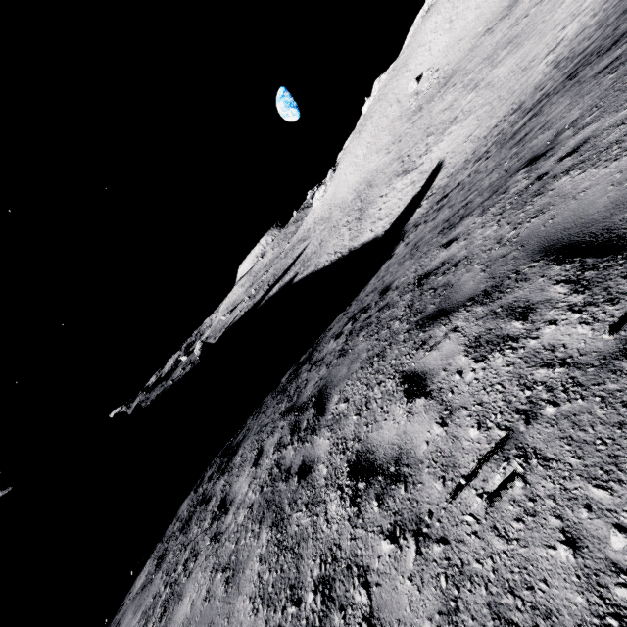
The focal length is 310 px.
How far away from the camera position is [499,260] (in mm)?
3875

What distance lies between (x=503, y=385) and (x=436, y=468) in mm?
815

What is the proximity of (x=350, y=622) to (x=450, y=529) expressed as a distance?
972 mm

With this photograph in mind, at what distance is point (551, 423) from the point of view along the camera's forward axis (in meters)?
1.90

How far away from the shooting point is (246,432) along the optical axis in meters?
9.29

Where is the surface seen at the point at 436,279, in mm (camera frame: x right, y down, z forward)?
(2129, -585, 5430)

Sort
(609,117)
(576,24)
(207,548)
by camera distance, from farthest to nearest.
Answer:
(576,24)
(207,548)
(609,117)

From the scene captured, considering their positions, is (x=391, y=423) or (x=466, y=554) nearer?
(x=466, y=554)

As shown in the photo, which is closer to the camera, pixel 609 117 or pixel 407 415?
pixel 407 415

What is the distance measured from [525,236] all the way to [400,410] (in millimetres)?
2590

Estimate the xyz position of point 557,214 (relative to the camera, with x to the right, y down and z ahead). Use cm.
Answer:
(273, -111, 350)

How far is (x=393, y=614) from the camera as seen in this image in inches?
75.9

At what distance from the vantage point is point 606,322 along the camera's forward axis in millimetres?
2033

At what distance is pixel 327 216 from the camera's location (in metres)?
74.3

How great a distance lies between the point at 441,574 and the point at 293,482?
8.81 feet

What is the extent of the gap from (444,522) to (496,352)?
1.42 m

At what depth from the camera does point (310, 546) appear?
3.03 meters

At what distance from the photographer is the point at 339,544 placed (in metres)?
2.73

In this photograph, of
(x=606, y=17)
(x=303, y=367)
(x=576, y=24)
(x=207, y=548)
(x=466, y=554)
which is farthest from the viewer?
(x=576, y=24)

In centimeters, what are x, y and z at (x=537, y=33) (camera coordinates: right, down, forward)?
(1709, -2136, 2394)

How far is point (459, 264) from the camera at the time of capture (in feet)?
16.5

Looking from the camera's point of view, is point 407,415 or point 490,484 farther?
point 407,415

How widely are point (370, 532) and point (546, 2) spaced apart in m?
41.0
